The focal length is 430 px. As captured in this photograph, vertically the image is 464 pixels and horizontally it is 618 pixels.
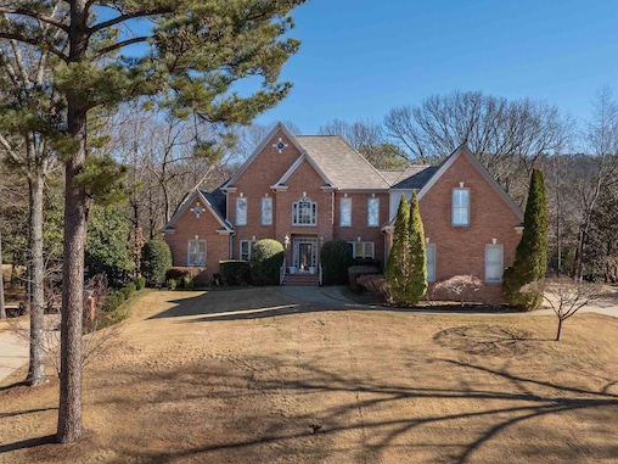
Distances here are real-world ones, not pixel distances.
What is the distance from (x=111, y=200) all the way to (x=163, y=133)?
90.3 feet

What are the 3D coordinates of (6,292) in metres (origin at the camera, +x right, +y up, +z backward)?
(-17.63, -3.56, -25.52)

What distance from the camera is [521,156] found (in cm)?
3432

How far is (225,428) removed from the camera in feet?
25.7

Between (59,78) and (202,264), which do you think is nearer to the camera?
(59,78)

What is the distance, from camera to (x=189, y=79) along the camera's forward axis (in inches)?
287

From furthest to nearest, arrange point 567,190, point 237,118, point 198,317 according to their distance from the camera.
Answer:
point 567,190
point 198,317
point 237,118

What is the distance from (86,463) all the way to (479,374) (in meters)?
8.25

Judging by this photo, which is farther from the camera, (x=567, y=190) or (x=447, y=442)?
(x=567, y=190)

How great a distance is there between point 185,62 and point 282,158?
62.3ft

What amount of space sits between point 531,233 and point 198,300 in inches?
580

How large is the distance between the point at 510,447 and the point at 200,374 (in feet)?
22.6

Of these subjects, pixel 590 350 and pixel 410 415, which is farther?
pixel 590 350

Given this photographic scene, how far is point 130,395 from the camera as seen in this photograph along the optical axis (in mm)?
9374

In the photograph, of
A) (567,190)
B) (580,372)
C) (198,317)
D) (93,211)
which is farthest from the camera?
(567,190)

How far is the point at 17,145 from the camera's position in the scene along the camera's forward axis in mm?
9723

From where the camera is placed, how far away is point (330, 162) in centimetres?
2708

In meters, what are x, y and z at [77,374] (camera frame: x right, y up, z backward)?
(-4.02, -2.48, -7.52)

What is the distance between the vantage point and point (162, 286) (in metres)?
24.3

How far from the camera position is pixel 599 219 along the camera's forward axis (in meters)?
29.3

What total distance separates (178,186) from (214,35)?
33.1 meters

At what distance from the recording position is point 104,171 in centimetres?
725

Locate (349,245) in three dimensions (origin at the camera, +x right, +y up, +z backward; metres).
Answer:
(2.46, -0.81, -25.45)
